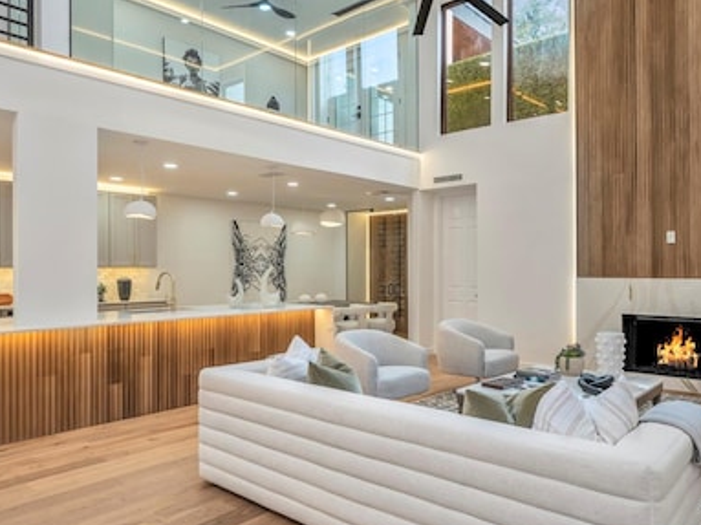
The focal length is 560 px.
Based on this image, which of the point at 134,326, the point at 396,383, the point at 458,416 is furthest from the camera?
the point at 134,326

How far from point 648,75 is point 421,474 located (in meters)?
5.49

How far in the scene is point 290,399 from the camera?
2956 mm

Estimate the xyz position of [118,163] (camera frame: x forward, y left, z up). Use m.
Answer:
(6.52, 2.61, 1.11)

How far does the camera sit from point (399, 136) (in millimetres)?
8251

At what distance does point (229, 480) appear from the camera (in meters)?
3.32

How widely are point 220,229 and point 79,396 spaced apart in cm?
493

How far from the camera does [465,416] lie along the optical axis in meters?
2.39

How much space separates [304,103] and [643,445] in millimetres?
5911

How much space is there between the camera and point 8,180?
7429 millimetres

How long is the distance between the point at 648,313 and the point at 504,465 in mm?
4680

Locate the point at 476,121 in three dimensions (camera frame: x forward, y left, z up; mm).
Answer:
(7726, -1789, 1976)

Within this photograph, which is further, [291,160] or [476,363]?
[291,160]

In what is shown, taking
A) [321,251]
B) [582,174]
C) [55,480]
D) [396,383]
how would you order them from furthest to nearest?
[321,251], [582,174], [396,383], [55,480]

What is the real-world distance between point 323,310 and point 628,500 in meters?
5.17

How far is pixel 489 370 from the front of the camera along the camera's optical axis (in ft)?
17.3

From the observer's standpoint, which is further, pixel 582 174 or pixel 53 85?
pixel 582 174

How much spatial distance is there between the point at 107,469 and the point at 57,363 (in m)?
1.27

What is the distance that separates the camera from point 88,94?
4.89 m

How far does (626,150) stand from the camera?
6037 millimetres

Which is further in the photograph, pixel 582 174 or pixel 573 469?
pixel 582 174

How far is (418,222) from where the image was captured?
846cm

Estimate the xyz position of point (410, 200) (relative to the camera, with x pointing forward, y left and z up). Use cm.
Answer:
(851, -95, 95)
